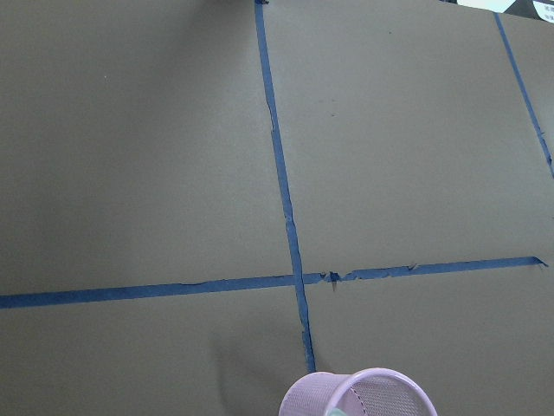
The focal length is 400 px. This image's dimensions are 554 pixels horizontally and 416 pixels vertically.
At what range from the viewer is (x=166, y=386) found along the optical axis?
1.048 ft

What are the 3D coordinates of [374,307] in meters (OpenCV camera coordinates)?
(0.096, 0.096, 0.399)

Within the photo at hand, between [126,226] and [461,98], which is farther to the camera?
[461,98]

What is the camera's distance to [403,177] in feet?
1.53

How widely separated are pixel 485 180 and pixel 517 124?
12.6cm

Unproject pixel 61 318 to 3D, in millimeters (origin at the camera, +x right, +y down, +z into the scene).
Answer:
(-169, 84, 313)

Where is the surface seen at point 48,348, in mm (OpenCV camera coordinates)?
(-173, 105, 304)

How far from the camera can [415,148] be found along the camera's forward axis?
1.604ft

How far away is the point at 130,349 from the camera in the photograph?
0.32 metres

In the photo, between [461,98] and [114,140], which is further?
[461,98]

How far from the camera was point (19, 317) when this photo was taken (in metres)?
0.30

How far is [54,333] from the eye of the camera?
12.16 inches

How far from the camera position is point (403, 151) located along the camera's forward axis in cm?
48.1

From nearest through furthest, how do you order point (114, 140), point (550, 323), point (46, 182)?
point (46, 182), point (114, 140), point (550, 323)

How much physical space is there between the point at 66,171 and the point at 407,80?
416 mm

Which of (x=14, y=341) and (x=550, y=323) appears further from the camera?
(x=550, y=323)

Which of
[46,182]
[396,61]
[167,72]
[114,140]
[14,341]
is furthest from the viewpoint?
[396,61]

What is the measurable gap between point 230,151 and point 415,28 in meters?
0.35

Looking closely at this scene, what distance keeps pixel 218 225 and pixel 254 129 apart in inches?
4.56

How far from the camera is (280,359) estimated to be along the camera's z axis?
1.159 feet

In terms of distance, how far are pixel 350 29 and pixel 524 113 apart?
11.06 inches

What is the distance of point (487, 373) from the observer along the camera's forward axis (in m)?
0.41
